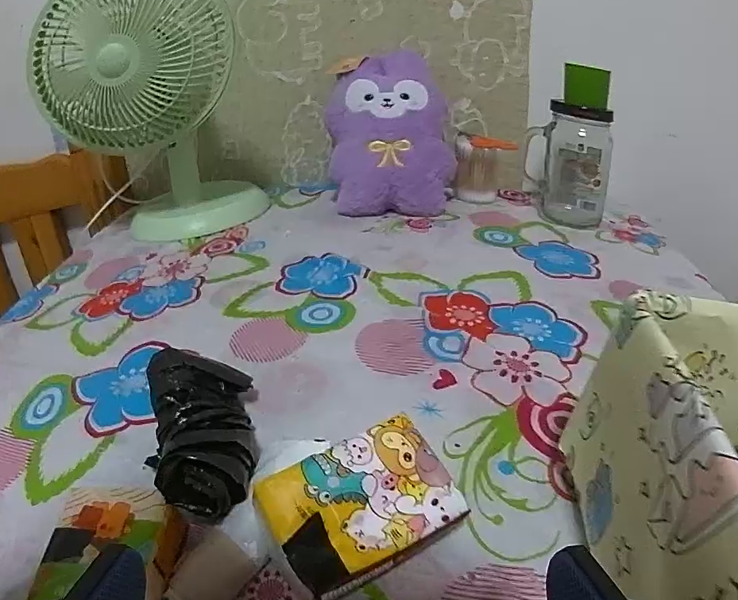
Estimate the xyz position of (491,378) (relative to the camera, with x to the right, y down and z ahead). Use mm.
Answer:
(72, 44, 280)

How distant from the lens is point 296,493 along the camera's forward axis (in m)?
0.162

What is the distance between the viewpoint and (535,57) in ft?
1.842

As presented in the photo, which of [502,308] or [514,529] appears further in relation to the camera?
[502,308]

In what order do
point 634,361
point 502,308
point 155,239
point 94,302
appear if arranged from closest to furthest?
point 634,361 → point 502,308 → point 94,302 → point 155,239

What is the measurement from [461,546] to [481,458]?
0.171 ft

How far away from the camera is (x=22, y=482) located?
20.7cm

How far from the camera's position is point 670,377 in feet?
0.413

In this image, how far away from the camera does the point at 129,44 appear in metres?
0.364

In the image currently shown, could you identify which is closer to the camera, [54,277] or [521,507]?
[521,507]

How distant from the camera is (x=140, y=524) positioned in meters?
0.161

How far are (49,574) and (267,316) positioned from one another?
23.5cm

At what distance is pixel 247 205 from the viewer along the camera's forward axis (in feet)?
1.799

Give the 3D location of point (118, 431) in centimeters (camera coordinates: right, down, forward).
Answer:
(-14.2, 6.9, 24.5)

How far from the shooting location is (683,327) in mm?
164

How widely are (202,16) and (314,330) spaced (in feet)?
1.021

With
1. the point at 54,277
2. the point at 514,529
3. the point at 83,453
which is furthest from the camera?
the point at 54,277

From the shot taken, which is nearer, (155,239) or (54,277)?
(54,277)

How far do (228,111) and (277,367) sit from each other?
46.3 centimetres

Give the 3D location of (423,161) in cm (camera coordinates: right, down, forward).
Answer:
(5.8, -15.1, 51.3)

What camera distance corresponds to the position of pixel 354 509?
0.165 meters

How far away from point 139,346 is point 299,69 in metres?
0.436

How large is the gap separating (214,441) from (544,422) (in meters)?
0.169
